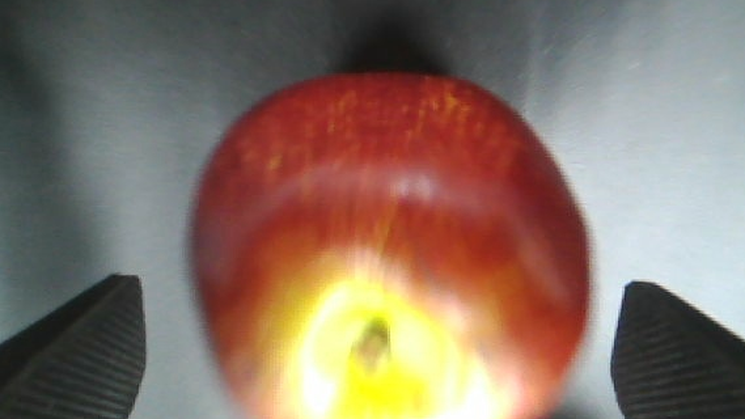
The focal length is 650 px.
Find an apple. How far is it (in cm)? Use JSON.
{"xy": [392, 253], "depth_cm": 10.2}
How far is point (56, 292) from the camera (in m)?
0.189
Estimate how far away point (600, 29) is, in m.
0.171
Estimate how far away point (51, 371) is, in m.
0.085
